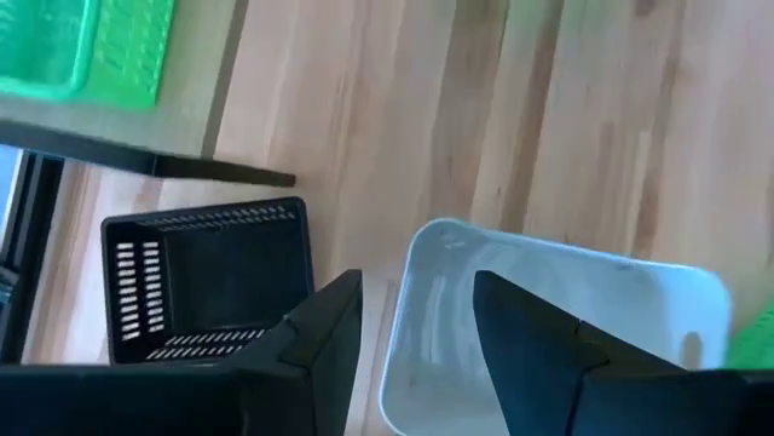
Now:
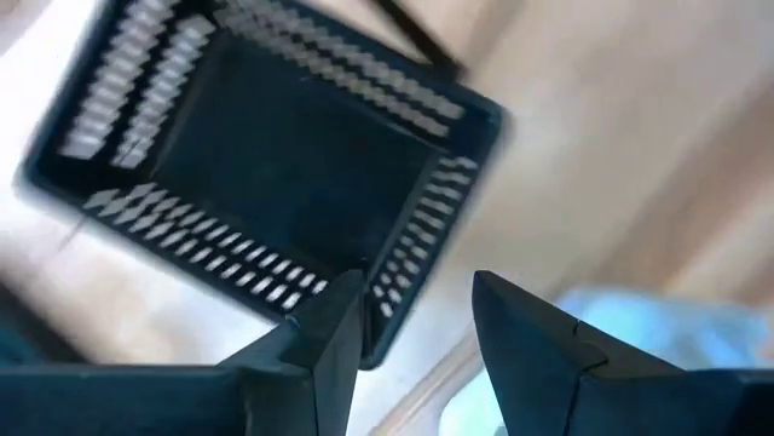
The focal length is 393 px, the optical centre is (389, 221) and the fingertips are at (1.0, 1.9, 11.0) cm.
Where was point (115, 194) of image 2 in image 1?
[159, 349]
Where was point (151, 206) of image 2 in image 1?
[178, 343]
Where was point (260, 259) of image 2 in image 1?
[246, 337]
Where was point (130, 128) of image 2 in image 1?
[147, 309]
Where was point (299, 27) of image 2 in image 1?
[194, 217]
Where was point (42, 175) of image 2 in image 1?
[120, 361]
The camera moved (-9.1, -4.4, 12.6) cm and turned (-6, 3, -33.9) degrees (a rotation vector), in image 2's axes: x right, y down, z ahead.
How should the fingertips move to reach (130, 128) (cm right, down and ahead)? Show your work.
In image 1: (147, 309)
Lens distortion: small, but the shift is too small to rely on once the turn is undone
Depth ≈ 17.8 cm
Right of the camera ≈ -11.9 cm
Down from the camera ≈ -4.2 cm
Offset = (right, down, depth) - fingertips = (-11.9, -4.2, 17.8) - (1.0, 1.9, 11.0) = (-12.9, -6.1, 6.8) cm
Would the fingertips close on that exact spot? no
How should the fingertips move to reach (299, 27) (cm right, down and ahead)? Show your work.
In image 1: (194, 217)
Lens distortion: small
With the camera's turn undone = (194, 217) rotated by (6, -3, 33.9) degrees = (214, 57)
Parallax in x = 214 - 299 = -85 px
Pixels from centre = 214 - 389 = -175 px
Depth = (focal length · move right - pixels from centre · move ahead) / parallax = (393 · (-9.1) - (-175) · 12.6) / (-85) = (-3576.3 - (-2205)) / (-85) = -1371.3 / (-85) = 16.1 cm
Right of the camera = (x - centre x) · depth / focal length = (299 - 389) · 16.1 / 393 = -3.7 cm
Down from the camera = (y - centre y) · depth / focal length = (27 - 221) · 16.1 / 393 = -7.9 cm
Offset = (right, down, depth) - fingertips = (-3.7, -7.9, 16.1) - (1.0, 1.9, 11.0) = (-4.7, -9.8, 5.1) cm
Would the fingertips close on that exact spot? no
